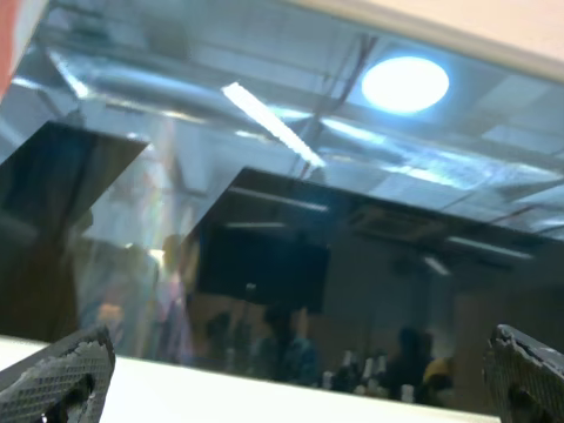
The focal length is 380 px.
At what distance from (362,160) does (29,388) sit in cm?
89.3

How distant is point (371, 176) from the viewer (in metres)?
0.907

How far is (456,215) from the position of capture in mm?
914

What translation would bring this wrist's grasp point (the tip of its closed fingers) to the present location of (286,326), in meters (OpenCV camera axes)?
(0.007, 0.196, 0.670)

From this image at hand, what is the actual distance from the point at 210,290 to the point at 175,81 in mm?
492

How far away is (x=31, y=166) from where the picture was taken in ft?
2.563

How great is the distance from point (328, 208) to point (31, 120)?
0.656 meters

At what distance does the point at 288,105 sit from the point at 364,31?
1.085ft

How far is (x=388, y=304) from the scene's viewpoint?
0.814 meters

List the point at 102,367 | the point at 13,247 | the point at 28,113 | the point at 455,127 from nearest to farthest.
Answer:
1. the point at 102,367
2. the point at 13,247
3. the point at 28,113
4. the point at 455,127

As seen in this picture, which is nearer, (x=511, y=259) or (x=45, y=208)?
(x=45, y=208)

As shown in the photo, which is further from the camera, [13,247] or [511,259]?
[511,259]

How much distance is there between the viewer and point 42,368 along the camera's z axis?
2.94 inches

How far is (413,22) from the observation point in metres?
1.010

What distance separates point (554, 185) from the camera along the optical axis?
99.2 cm

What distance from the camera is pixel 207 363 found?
0.721 meters

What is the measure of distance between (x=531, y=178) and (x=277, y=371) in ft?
2.696

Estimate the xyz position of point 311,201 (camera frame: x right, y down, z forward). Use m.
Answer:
(0.069, -0.022, 0.861)

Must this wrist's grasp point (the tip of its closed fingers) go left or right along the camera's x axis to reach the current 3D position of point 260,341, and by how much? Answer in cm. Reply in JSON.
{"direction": "left", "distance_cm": 4.4}

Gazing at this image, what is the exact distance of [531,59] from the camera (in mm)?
1037

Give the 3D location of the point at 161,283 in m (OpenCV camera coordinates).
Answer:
(-0.234, 0.141, 0.754)

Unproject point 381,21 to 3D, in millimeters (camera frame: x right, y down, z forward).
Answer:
(267, -508, 1008)

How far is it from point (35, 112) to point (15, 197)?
191 millimetres

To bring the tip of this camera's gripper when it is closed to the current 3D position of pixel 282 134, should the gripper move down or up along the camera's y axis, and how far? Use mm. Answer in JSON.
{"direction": "up", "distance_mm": 215}

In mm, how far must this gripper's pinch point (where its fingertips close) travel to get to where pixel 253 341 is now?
690

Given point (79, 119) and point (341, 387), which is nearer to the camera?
point (341, 387)

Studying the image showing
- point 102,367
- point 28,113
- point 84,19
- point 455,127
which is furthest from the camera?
point 455,127
